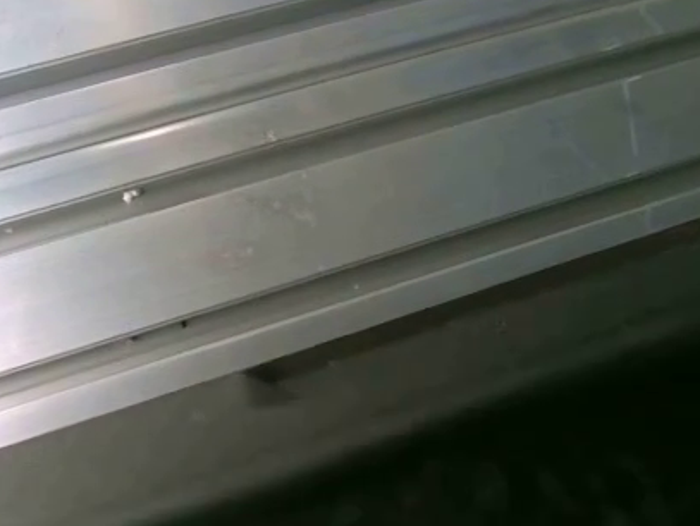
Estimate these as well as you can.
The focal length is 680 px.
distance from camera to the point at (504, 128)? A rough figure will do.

In this image, the depth of the point at (504, 128) is roughly 9 inches.

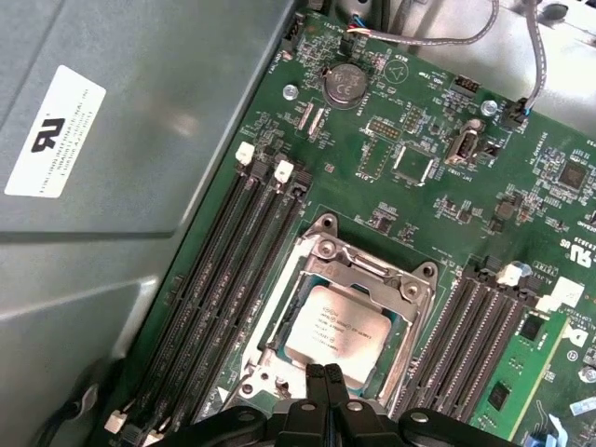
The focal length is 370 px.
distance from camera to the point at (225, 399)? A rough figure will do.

In this image, the depth of the point at (225, 399) is roughly 7 inches.

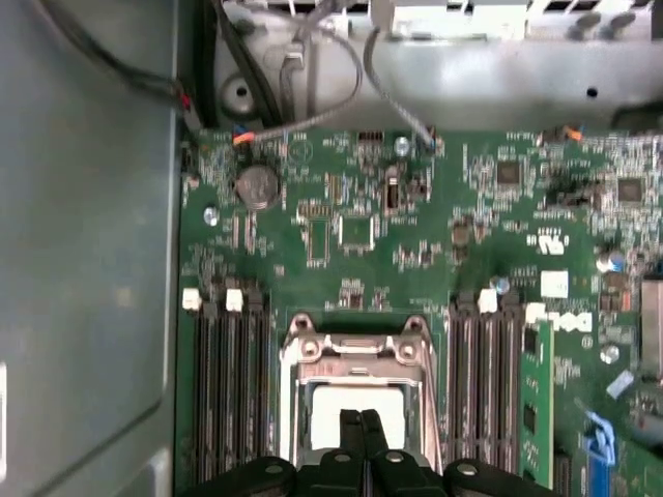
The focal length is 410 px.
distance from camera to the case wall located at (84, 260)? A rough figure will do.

In this image, the depth of the case wall located at (84, 260) is roughly 5 inches.

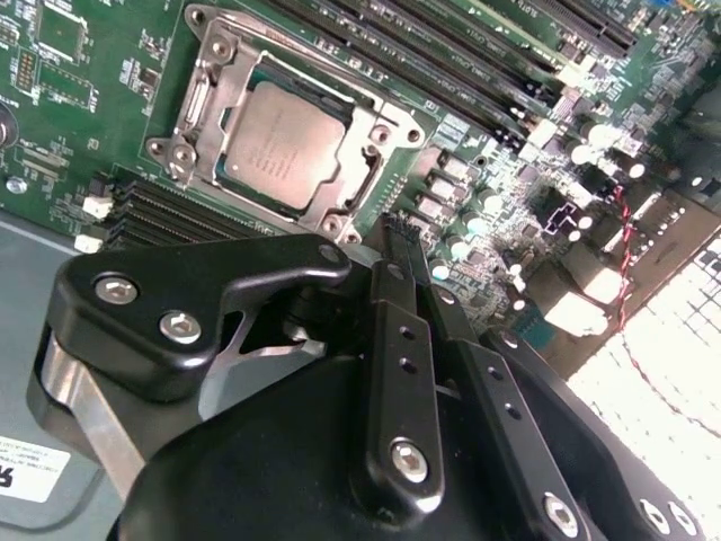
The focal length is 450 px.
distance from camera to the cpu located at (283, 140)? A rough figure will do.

In this image, the depth of the cpu located at (283, 140) is roughly 7 inches.

